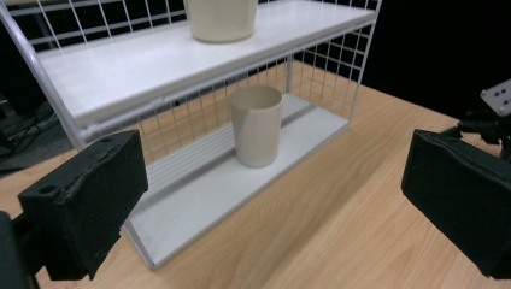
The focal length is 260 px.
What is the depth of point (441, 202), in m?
0.073
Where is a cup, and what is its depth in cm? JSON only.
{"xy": [257, 123], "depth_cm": 33.6}
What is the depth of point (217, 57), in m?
0.238
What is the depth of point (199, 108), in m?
0.557
